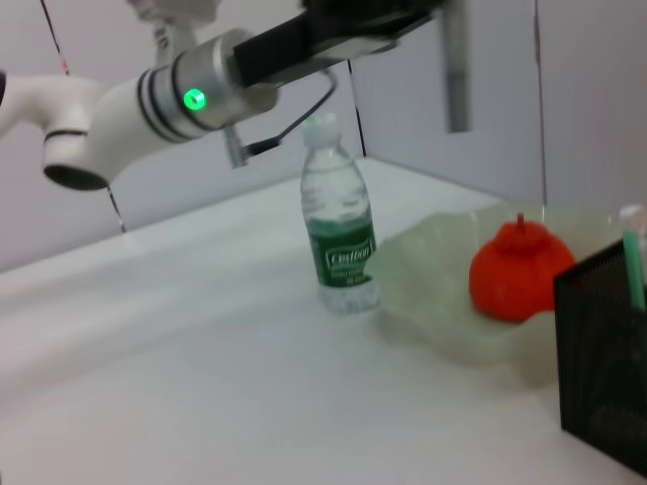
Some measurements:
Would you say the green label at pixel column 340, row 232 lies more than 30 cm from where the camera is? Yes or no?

yes

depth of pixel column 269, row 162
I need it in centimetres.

96.8

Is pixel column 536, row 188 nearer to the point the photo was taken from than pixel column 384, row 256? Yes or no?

no

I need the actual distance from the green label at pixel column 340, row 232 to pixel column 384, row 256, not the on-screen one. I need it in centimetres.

4.5

